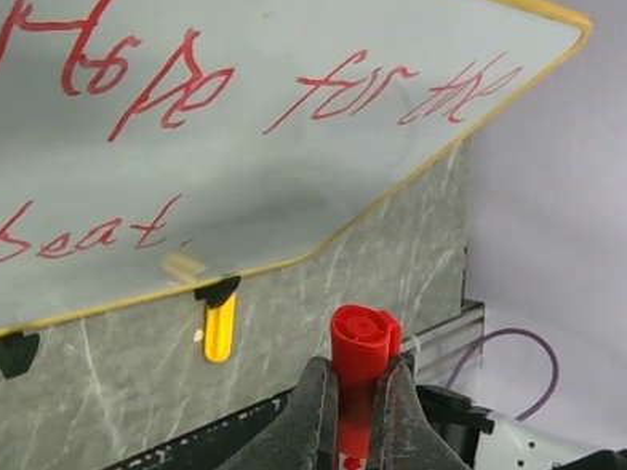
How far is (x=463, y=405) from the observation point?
1.904ft

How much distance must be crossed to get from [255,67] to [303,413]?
0.172 m

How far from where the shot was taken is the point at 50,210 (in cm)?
28.0

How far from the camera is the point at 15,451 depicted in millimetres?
415

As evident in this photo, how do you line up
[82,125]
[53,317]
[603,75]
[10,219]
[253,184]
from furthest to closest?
[603,75] > [53,317] > [253,184] > [10,219] > [82,125]

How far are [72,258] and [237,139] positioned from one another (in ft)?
0.331

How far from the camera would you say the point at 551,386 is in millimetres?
844

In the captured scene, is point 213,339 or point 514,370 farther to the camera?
point 514,370

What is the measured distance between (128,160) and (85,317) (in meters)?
0.199

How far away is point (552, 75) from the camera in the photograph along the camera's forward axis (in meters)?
0.802

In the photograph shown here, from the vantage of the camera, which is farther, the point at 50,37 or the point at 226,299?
the point at 226,299

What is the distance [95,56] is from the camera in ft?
0.684

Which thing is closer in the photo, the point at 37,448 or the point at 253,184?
the point at 253,184

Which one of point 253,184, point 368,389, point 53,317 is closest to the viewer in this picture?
point 368,389

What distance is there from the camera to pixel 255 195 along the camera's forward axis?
37.2 cm

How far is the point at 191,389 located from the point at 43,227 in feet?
0.834

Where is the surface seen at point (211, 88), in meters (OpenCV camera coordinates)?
(-0.034, -0.051, 0.253)

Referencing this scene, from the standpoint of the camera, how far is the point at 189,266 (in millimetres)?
430

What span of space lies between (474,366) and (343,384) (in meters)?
0.812

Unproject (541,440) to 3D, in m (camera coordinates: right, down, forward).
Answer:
(0.195, 0.175, 0.559)

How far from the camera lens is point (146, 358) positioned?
0.481 m

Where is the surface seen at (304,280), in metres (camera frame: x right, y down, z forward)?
(-0.006, 0.041, 0.604)

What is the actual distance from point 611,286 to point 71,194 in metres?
0.675
